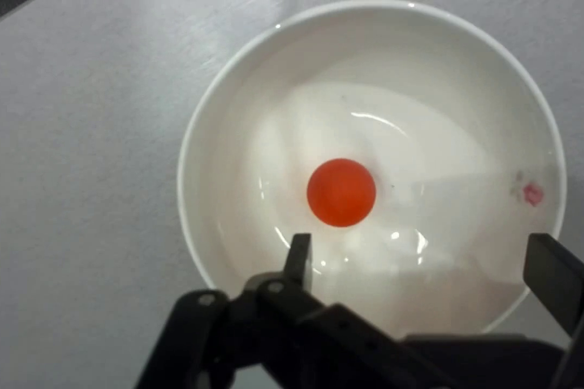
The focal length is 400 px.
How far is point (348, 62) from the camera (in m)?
0.208
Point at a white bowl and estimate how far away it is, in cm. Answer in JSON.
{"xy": [375, 82], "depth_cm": 22.0}
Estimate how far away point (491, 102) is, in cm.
19.0
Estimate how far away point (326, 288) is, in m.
0.244
